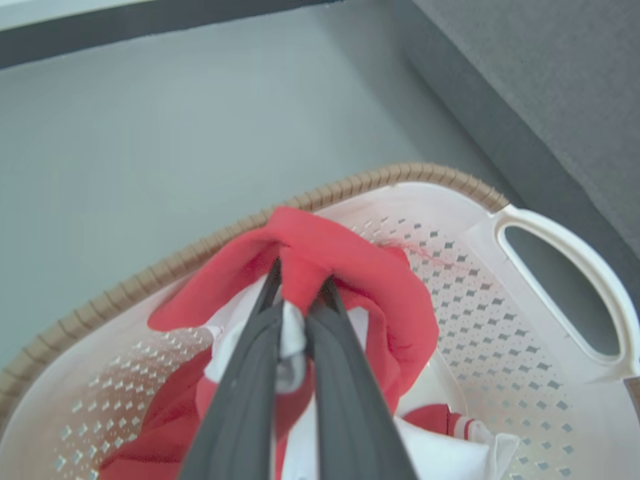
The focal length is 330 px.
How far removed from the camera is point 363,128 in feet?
1.322

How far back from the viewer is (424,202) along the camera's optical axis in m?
0.219

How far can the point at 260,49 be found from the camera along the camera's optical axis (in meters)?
0.407

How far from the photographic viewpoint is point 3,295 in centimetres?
23.3

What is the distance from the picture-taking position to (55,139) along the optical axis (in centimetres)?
29.3

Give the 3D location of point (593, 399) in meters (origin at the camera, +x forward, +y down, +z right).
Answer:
(0.192, 0.095, 0.163)

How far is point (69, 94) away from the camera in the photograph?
31.4 cm

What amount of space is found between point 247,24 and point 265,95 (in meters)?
0.116

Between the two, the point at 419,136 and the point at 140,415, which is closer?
the point at 140,415

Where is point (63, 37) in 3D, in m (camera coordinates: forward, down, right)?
(0.317, -0.216, -0.270)

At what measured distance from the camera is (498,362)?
0.242m

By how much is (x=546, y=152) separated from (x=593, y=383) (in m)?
0.197

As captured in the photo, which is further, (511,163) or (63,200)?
(511,163)

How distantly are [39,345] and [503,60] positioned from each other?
381mm

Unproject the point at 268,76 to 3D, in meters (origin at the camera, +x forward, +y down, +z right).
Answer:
(0.395, -0.199, -0.062)

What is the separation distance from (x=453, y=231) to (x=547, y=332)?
3.37 inches

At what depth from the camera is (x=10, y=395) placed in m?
0.111

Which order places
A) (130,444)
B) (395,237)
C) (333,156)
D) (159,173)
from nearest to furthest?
(130,444)
(395,237)
(159,173)
(333,156)

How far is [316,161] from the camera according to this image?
1.206ft

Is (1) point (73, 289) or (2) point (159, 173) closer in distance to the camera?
(1) point (73, 289)

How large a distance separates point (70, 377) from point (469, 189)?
0.237 meters

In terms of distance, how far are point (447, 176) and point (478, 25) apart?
194 mm

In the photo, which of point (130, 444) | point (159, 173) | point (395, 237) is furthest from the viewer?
point (159, 173)
